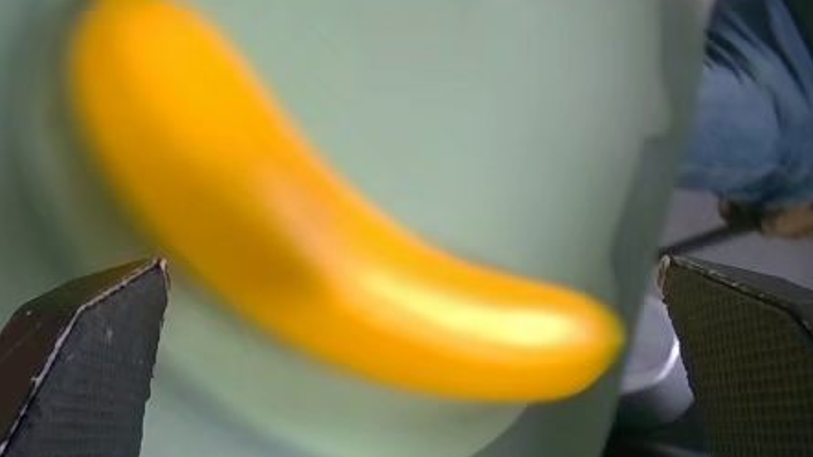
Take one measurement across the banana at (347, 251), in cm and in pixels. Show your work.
Physical size: about 12.8 cm
Edges: (76, 31), (529, 399)
Apparent size = sqrt((529 - 76)^2 + (399 - 31)^2) = 584 px
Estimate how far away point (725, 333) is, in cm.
8.6
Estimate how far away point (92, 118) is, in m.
0.142
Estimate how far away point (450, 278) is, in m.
0.157
